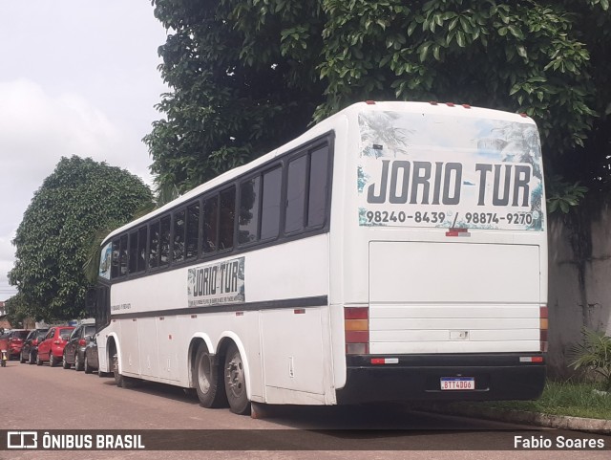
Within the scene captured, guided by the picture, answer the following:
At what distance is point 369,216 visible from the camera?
921 centimetres

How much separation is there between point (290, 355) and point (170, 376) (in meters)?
5.50

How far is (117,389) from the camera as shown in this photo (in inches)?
739

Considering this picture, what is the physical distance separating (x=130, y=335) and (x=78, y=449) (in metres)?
8.53

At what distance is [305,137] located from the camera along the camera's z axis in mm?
10336

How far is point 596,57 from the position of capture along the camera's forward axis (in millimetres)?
13922

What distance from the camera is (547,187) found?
13656 millimetres

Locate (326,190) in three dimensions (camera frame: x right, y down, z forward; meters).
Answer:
(0.22, -0.42, 9.61)

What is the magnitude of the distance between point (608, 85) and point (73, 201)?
122ft

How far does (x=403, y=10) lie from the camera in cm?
1297

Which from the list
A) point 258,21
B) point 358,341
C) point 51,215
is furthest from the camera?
point 51,215

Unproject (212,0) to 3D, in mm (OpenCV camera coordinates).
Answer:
(-1783, -4390, 17266)

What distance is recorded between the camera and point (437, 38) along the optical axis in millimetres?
12664

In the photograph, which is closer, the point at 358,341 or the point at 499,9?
the point at 358,341

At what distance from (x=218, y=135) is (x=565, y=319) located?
7430mm

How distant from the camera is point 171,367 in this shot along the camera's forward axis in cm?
1523

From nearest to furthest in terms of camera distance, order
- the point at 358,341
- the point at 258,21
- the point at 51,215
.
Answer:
1. the point at 358,341
2. the point at 258,21
3. the point at 51,215

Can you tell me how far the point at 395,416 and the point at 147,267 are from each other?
251 inches

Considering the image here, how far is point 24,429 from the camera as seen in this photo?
440 inches

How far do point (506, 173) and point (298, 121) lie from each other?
9097mm

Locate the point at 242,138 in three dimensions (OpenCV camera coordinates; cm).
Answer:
(-127, -184, 1809)

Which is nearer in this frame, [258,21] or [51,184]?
[258,21]
